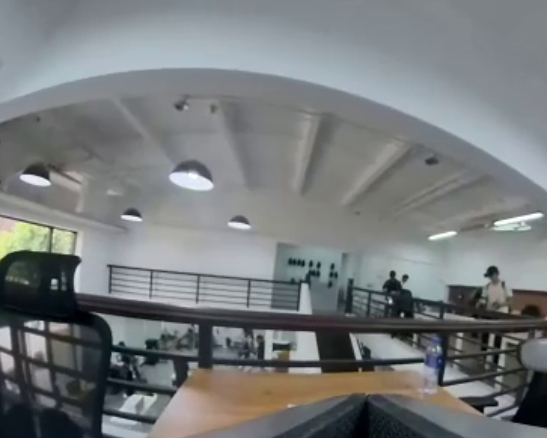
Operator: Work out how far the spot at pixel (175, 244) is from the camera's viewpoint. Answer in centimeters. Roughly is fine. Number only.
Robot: 707
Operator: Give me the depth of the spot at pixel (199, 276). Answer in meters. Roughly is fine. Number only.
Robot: 6.81
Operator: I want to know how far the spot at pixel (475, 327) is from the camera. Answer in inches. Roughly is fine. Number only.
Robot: 35
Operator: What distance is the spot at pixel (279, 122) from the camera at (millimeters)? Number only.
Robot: 4237
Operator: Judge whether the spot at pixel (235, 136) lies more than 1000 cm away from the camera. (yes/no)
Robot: No.
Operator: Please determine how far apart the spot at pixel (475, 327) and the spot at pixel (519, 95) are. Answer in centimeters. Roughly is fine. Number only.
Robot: 235
